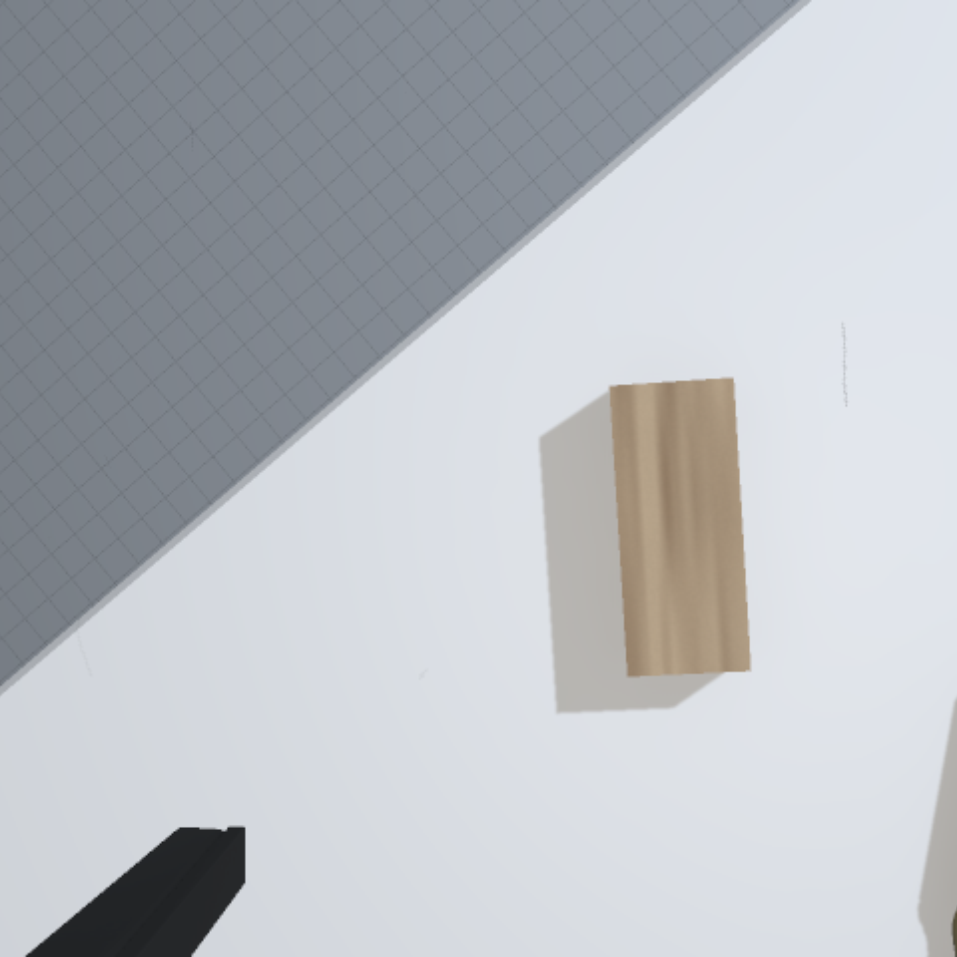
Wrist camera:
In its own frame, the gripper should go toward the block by 0.3 in right and 1.3 in up.
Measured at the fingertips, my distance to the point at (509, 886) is 4.4 in.
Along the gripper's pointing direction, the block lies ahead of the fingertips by 3.5 in.
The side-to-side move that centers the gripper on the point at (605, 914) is 0.3 in left.
